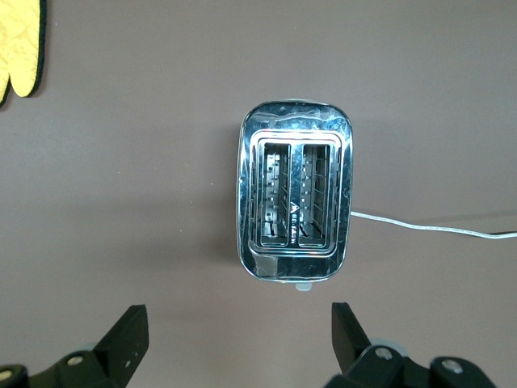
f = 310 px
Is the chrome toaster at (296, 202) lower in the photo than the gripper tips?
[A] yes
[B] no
[B]
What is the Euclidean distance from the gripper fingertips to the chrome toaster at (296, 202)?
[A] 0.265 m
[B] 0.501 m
[A]
